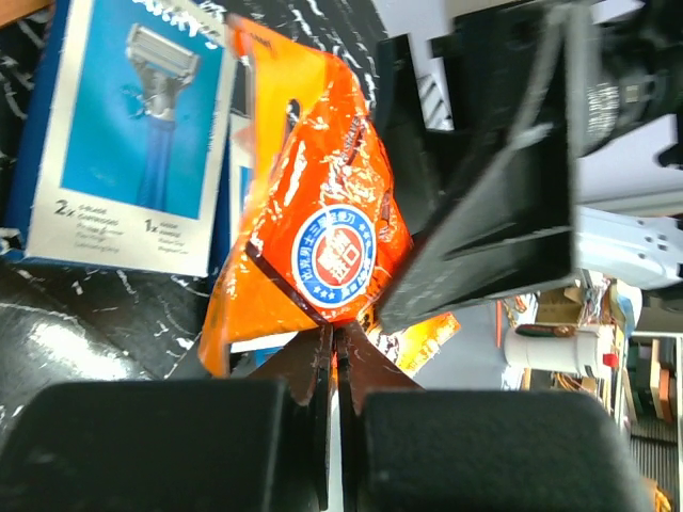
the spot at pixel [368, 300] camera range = 13.8 cm
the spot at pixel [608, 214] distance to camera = 39.6 cm
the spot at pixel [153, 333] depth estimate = 30.4 cm
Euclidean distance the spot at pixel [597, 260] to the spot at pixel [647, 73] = 24.7 cm
